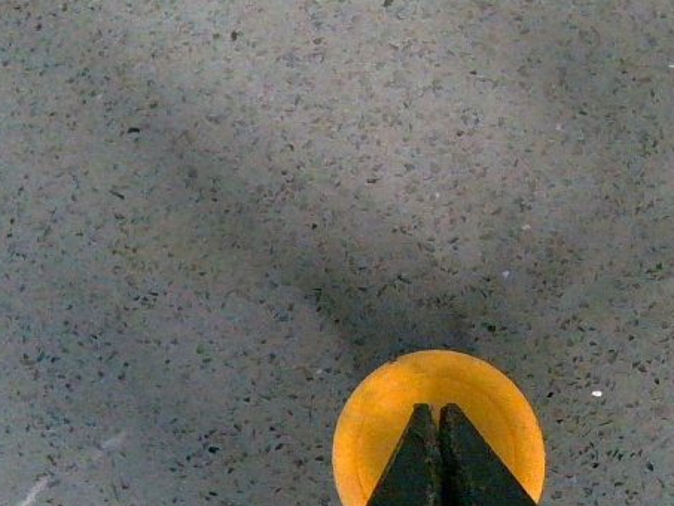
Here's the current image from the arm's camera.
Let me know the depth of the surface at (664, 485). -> about 15.3cm
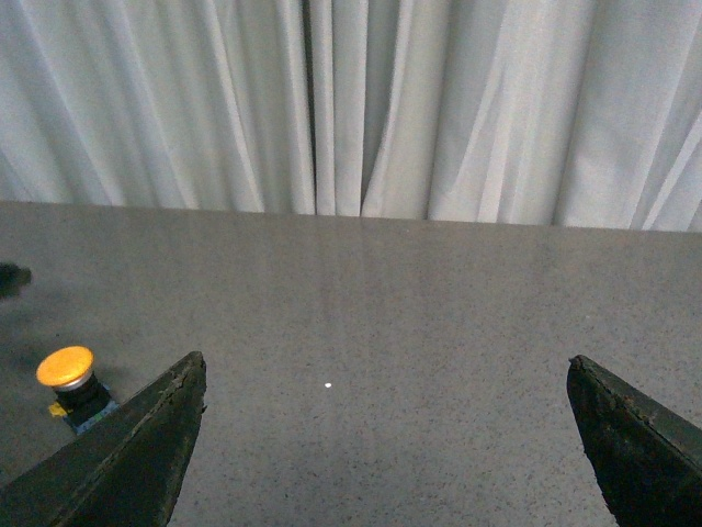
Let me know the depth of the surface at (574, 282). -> about 53.5cm
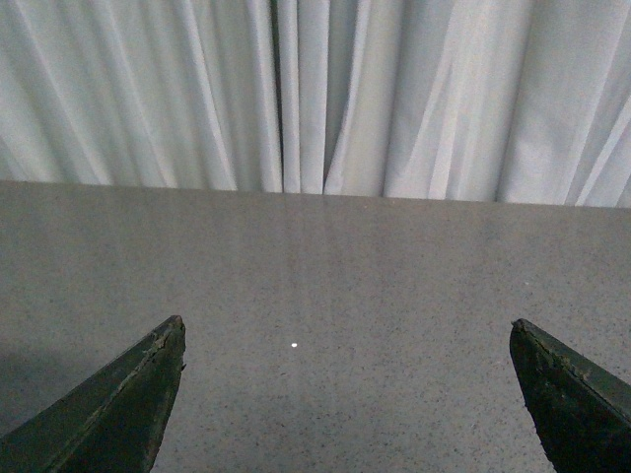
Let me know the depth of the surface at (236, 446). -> about 31.4cm
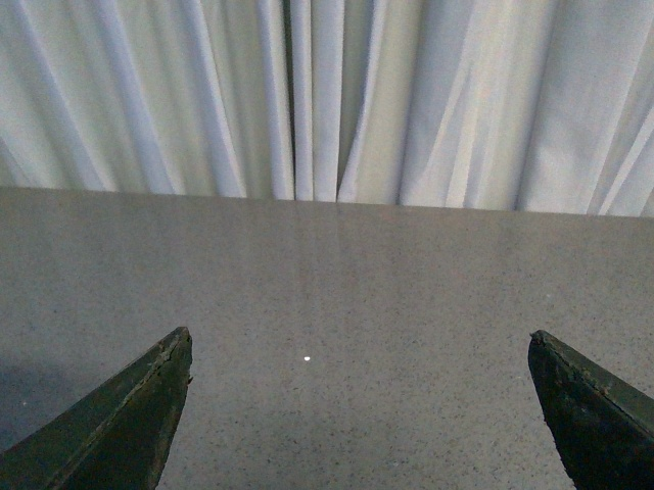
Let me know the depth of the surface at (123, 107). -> about 69.3cm
